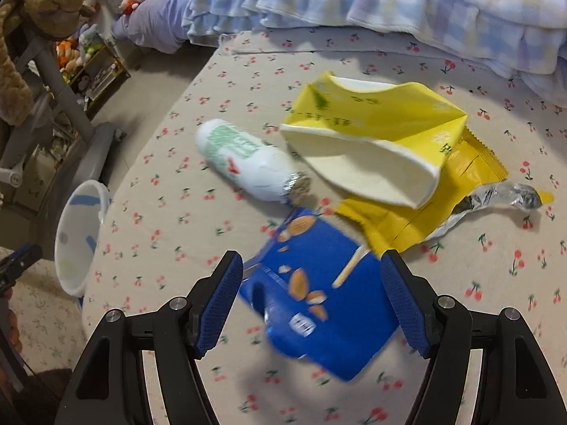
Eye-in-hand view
If one sentence says the yellow wrapper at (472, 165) is not left of centre and another says the yellow wrapper is not right of centre, which sentence is wrong, the second or the first?
Answer:
the second
Would pushing the yellow wrapper to the right, as seen from the camera, move it toward the white bottle at (261, 169)?
Answer:
no
